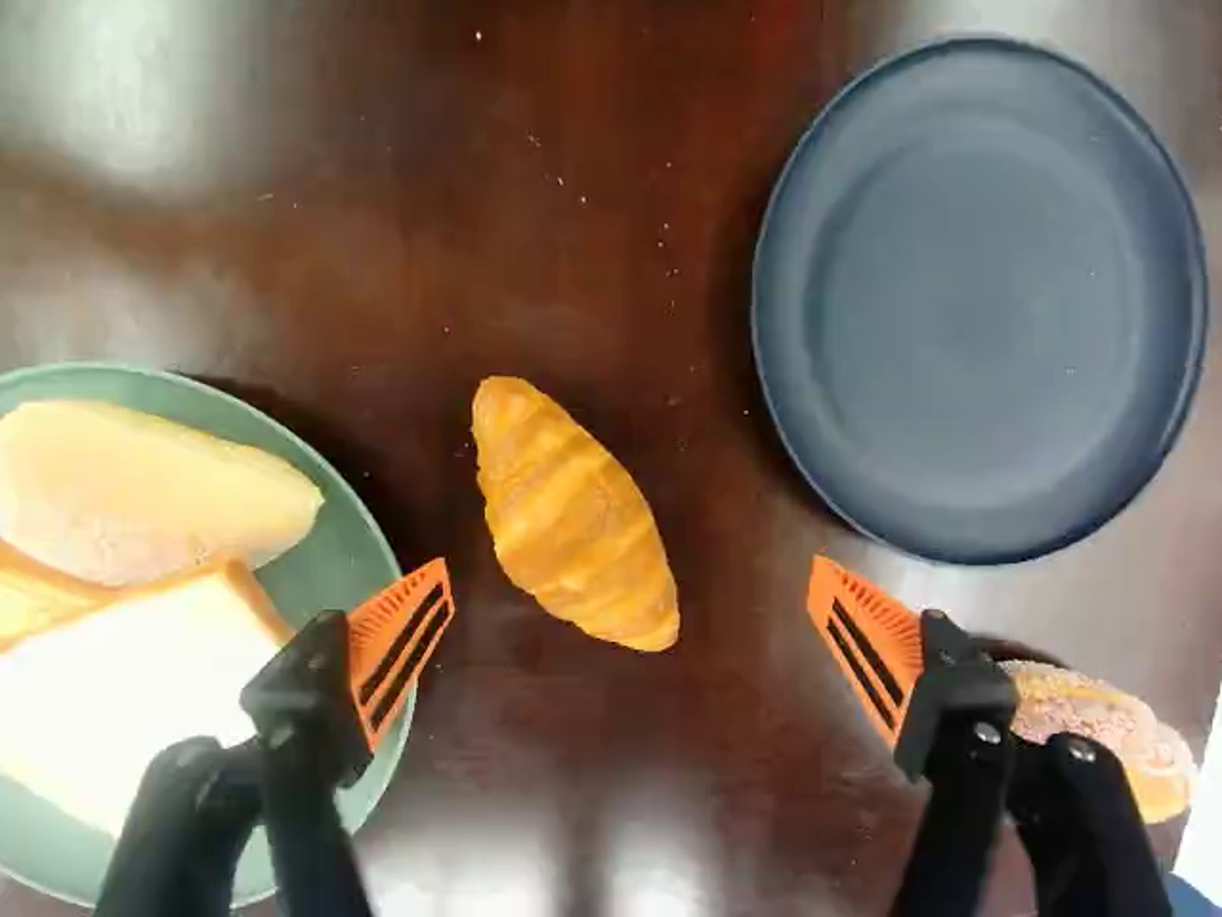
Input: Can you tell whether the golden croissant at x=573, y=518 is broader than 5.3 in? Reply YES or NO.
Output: NO
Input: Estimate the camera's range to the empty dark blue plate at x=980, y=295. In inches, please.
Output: It's 9.1 in away.
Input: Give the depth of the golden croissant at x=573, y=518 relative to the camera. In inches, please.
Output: The camera is 7.1 in from the golden croissant at x=573, y=518.
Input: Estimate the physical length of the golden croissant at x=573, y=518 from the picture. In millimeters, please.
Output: It comes to about 121 mm.
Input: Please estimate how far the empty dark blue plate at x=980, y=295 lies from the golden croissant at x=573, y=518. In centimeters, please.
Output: Around 23.6 cm, point to point.
